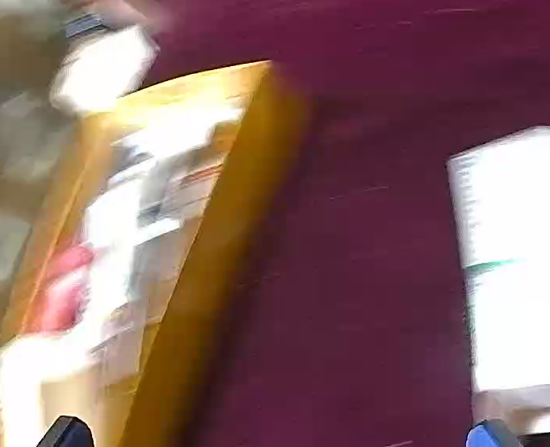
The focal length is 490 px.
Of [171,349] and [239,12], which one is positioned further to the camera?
[239,12]

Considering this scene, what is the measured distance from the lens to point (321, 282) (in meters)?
0.22

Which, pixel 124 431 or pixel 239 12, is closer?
pixel 124 431

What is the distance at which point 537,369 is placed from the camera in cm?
11.4

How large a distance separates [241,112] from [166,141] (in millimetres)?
108

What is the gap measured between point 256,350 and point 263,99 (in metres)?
0.14

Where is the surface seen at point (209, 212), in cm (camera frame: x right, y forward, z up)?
(-3.5, 26.1, 0.6)

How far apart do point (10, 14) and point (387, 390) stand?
326.9cm

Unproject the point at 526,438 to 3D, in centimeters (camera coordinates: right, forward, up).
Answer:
(8.3, 13.1, -6.8)

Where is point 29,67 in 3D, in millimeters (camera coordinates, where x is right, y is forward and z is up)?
(-1540, 2678, 1031)

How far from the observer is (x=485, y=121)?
0.19 m

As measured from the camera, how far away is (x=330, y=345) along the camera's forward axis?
203 mm

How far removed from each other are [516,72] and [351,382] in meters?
0.15

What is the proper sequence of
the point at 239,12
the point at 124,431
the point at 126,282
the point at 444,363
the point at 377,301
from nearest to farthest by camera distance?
the point at 444,363 → the point at 377,301 → the point at 124,431 → the point at 126,282 → the point at 239,12

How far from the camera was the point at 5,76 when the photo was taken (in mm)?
2578

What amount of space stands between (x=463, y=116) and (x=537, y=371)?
122 mm

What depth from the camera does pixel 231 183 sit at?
266 mm

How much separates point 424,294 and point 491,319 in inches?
2.09

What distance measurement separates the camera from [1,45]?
8.342 feet

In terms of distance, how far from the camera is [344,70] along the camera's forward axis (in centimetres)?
26.6

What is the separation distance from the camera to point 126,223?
0.35 metres

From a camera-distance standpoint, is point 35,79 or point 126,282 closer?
point 126,282

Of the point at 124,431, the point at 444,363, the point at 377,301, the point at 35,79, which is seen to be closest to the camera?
the point at 444,363
